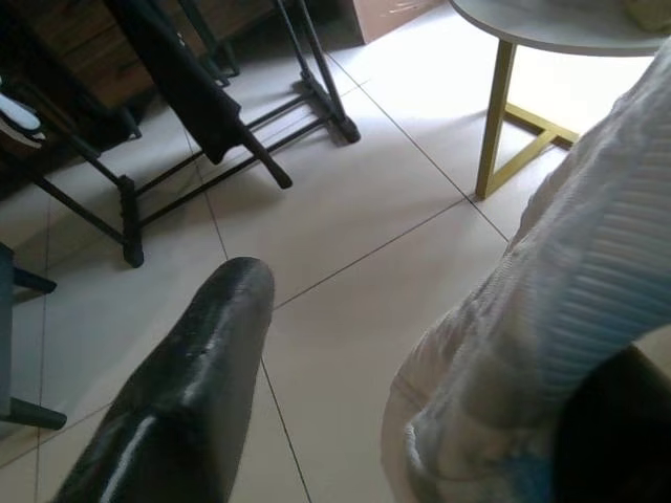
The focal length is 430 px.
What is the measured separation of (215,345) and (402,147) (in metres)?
0.990

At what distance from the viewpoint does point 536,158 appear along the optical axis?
34.81 inches

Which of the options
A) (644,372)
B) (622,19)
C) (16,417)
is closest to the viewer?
(644,372)

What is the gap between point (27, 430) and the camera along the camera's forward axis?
0.899 meters

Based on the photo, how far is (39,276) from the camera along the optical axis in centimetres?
108.3

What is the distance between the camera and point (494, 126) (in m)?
0.746

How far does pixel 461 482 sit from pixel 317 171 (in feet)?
3.298

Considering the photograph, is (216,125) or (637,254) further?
(216,125)

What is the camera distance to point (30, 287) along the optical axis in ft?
3.488

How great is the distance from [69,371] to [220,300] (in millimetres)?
1070

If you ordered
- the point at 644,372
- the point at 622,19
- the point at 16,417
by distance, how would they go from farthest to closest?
the point at 16,417
the point at 622,19
the point at 644,372

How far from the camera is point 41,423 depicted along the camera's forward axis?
854mm

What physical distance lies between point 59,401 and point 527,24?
3.633 feet

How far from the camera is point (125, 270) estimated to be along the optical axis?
1.051 metres

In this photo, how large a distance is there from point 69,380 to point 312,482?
604mm

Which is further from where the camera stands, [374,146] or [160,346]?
[374,146]

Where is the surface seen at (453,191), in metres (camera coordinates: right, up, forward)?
(0.253, 0.127, 0.901)

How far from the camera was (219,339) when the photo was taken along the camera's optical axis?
66mm

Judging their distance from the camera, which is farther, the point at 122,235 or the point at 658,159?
the point at 122,235

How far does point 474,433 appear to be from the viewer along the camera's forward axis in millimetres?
64

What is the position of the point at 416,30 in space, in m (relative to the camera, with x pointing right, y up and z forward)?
(0.239, 0.646, 1.225)

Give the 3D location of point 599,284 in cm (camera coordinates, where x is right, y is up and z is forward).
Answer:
(4.0, -0.5, 6.2)

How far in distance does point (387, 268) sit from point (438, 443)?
0.791 metres
